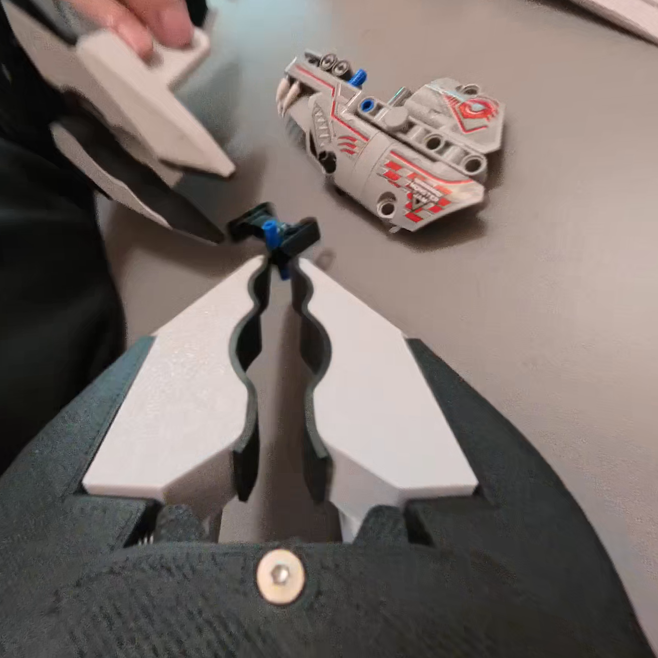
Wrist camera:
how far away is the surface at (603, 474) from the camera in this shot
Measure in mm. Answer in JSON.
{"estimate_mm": 108}
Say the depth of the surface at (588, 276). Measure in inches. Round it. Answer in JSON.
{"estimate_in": 5}
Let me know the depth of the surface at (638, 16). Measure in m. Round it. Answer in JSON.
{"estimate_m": 0.12}
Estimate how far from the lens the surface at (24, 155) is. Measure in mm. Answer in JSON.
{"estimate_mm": 257}
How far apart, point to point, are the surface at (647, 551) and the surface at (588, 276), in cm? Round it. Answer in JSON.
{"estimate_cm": 7}
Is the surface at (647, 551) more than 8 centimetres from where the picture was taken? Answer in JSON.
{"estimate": true}
